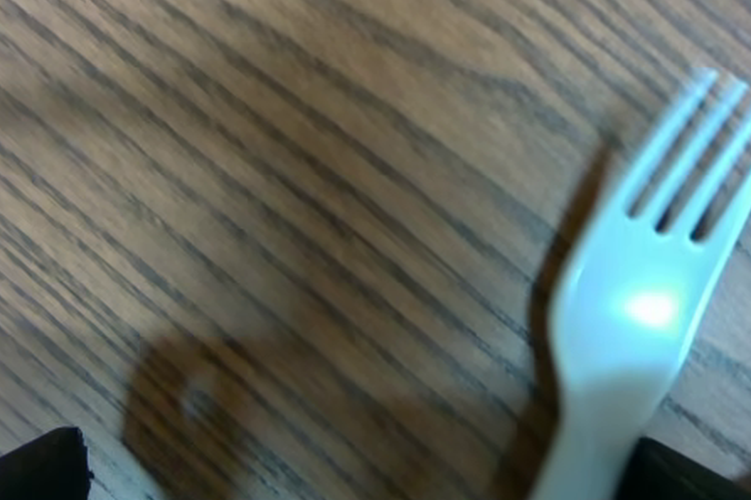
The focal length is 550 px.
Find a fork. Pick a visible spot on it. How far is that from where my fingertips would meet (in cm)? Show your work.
Where the fingertips would meet: at (352, 457), depth ≈ 9.5 cm
Fork: at (645, 265), depth ≈ 9.6 cm
Ahead = object depth - fingertip depth = 9.6 - 9.5 = 0.1 cm
Right of the fingertips ≈ 5.2 cm
Down from the fingertips ≈ -3.4 cm
Distance = √(ahead² + right² + down²) = √(0.1² + 5.2² + (-3.4)²) = 6.2 cm
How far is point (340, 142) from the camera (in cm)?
10.1
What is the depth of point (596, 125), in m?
0.10
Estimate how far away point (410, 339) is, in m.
0.10
